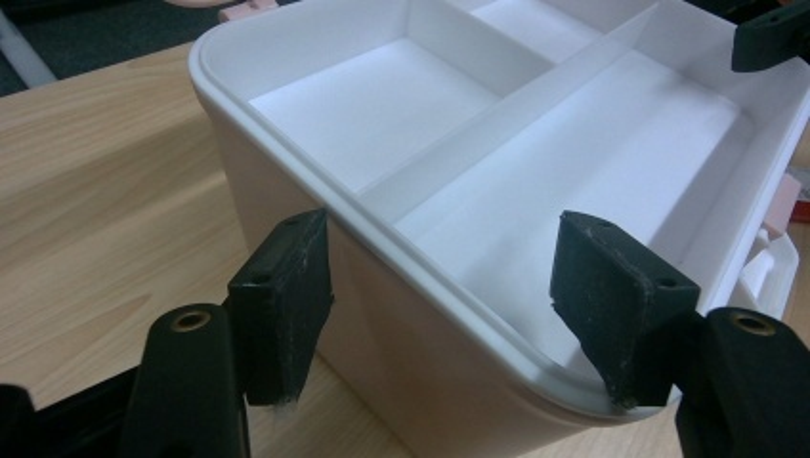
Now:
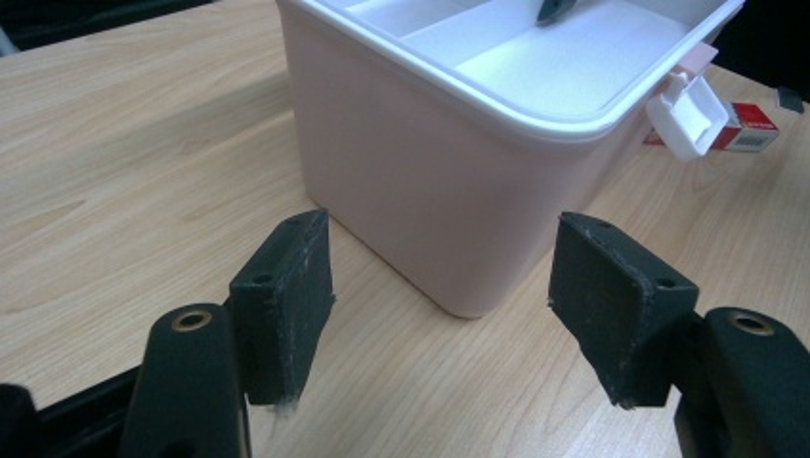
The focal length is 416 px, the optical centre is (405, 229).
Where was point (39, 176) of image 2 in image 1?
[92, 259]
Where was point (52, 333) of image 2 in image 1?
out of view
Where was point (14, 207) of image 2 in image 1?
[67, 304]
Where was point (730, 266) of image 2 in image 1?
out of view
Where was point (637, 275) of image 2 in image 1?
on the gripper
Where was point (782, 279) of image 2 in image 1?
out of view
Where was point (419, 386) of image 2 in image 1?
out of view
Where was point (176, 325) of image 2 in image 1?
on the gripper
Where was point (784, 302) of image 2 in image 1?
out of view
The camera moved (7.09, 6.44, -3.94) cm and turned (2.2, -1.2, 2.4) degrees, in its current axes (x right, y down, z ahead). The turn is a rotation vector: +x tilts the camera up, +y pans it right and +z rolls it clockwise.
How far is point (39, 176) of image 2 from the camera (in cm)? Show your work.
Same point in image 1: (92, 259)
Lens distortion: small
Without the rotation = (92, 259) rotated by (-2.2, 1.2, -2.4) degrees = (106, 287)
Disparity in y = 287 - 176 = 111 px
Pixels from centre = 287 - 229 = 58 px
Depth = (focal length · move down - pixels from centre · move ahead) / disparity = (416 · 6.44 - 58 · (-3.94)) / 111 = (2679.04 - (-228.52)) / 111 = 2907.56 / 111 = 26.2 cm
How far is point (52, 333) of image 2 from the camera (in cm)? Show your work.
Same point in image 1: out of view, so can't triangulate
Depth by eye ≈ 19.8 cm
